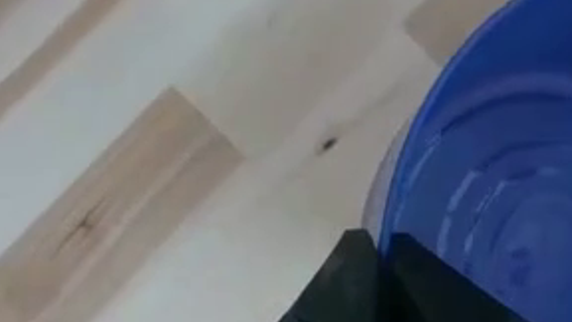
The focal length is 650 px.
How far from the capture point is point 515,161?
0.145 metres

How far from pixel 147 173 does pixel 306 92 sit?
0.064 m

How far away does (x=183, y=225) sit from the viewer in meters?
0.237

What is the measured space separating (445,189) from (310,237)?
3.88 inches

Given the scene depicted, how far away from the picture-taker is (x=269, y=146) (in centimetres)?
23.4

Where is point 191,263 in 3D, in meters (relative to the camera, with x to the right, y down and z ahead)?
(-0.034, 0.037, 0.238)

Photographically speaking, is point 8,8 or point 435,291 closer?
point 435,291

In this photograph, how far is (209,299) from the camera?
0.782 ft

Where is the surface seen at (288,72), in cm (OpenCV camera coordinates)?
(0.1, -3.2, 23.3)

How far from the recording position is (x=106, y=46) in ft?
0.764

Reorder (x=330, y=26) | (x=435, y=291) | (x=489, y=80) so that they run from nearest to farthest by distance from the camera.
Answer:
(x=435, y=291)
(x=489, y=80)
(x=330, y=26)

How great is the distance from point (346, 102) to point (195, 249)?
0.251 feet

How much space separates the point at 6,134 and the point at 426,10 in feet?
0.516

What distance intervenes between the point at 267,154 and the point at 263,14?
5.0cm

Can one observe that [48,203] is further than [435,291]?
Yes

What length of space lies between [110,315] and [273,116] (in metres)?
0.093

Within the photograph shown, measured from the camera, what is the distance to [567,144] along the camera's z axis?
0.480ft

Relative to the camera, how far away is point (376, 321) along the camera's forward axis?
0.252ft

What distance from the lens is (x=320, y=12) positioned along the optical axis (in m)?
0.231

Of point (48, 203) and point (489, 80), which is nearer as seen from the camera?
point (489, 80)

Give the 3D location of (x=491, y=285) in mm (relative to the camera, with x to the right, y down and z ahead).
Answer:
(46, 28, 143)

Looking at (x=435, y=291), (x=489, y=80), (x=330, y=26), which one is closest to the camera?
(x=435, y=291)

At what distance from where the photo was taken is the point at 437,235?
0.468 feet
